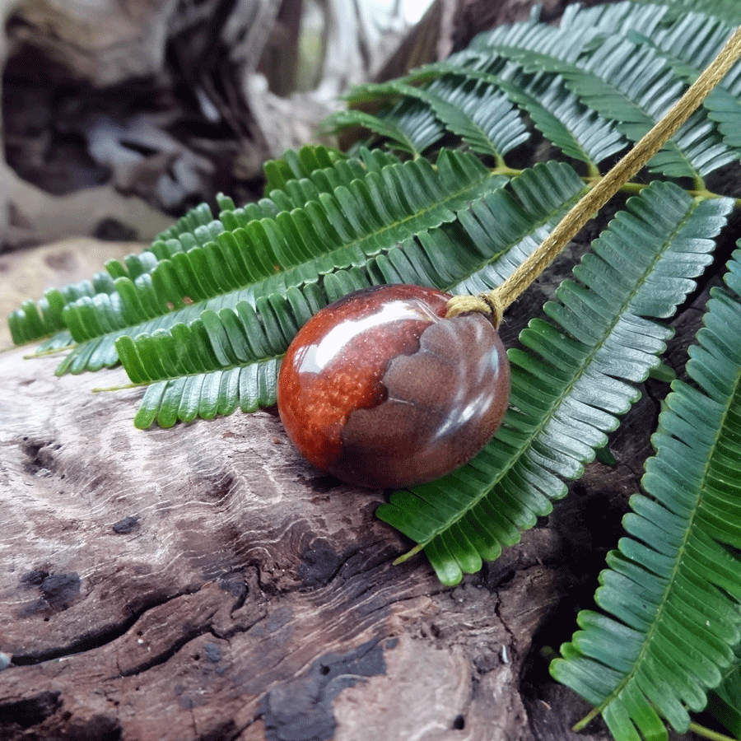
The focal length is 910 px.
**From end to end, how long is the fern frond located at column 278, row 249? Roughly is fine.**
8 centimeters

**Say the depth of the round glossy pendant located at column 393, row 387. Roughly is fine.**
12 centimeters

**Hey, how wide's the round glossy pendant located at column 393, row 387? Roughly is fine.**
3 centimeters

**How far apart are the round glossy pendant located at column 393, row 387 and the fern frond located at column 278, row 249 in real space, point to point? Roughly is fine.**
4 centimeters

